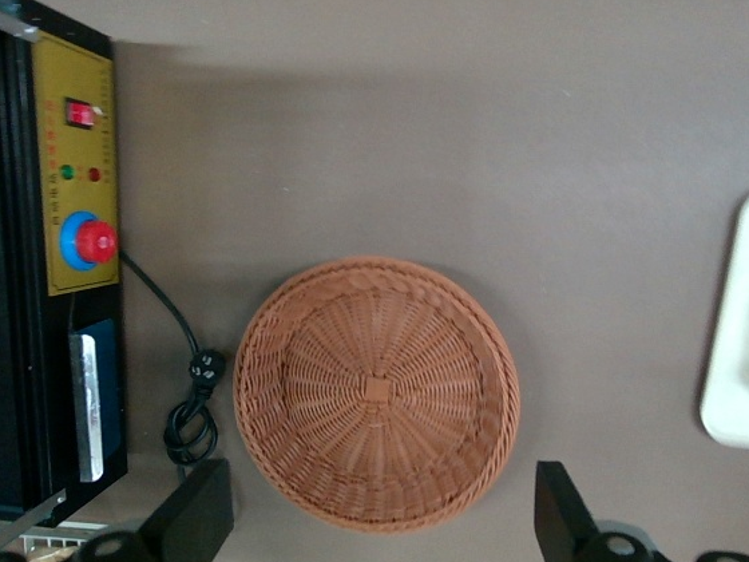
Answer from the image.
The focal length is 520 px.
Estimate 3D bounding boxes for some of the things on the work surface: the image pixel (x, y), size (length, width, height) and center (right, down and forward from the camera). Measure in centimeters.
brown wicker basket: [375, 394]; [28.3, 27.8, 5.8]; [0.4, 11.8, 54.3] cm

